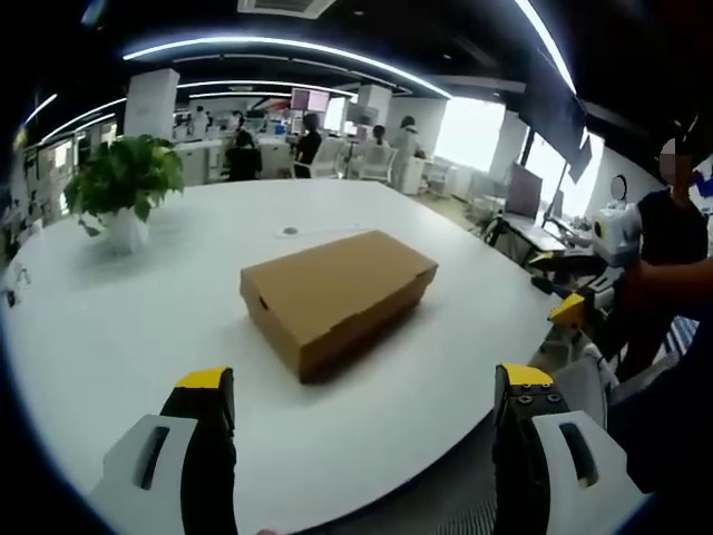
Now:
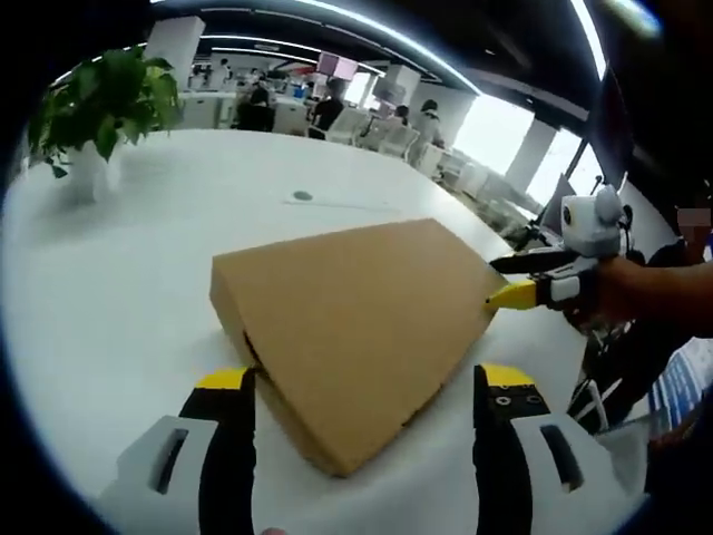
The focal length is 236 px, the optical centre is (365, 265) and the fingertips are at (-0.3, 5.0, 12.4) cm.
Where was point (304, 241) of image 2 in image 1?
[294, 255]
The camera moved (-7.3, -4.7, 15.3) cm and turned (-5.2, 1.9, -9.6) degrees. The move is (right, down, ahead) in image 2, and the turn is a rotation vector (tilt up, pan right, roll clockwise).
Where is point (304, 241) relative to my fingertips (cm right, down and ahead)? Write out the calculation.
Match in image 1: (294, 255)
Lens distortion: too large to triangulate
Depth by eye ≈ 17.6 cm
Right of the camera = (x − centre x) × depth / focal length = (304 − 365) × 17.6 / 236 = -4.5 cm
Down from the camera = (y − centre y) × depth / focal length = (241 − 265) × 17.6 / 236 = -1.8 cm
From the fingertips = (right, down, depth) − fingertips = (-4.5, -1.8, 17.6) − (-0.3, 5.0, 12.4) = (-4.2, -6.8, 5.2) cm
Would closing now pinch that exact spot? no
